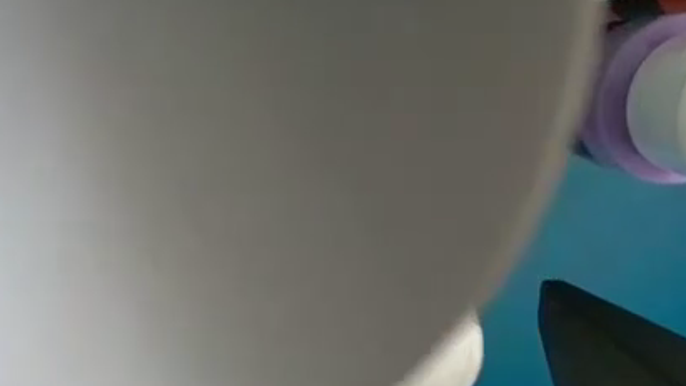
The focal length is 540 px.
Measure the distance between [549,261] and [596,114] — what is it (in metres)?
0.10

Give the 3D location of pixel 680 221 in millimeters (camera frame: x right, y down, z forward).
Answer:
(125, 10, 190)

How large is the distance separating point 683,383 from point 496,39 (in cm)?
5.2

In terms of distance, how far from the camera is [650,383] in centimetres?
6.6

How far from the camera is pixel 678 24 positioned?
98mm

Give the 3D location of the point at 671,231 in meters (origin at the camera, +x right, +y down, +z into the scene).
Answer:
(0.122, 0.014, 0.191)

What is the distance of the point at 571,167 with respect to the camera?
0.18m

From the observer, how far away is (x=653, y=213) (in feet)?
0.62

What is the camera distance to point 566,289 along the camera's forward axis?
96 mm

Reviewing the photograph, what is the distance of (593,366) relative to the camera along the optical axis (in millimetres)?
81

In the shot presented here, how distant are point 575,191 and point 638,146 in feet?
0.31

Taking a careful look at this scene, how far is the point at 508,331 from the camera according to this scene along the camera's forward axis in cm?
19.9

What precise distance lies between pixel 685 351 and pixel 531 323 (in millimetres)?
135

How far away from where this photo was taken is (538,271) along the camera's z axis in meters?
0.19

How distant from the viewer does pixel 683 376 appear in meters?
0.06

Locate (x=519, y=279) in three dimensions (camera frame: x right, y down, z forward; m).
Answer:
(0.065, 0.032, 0.194)

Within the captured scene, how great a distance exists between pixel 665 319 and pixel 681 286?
0.01 m
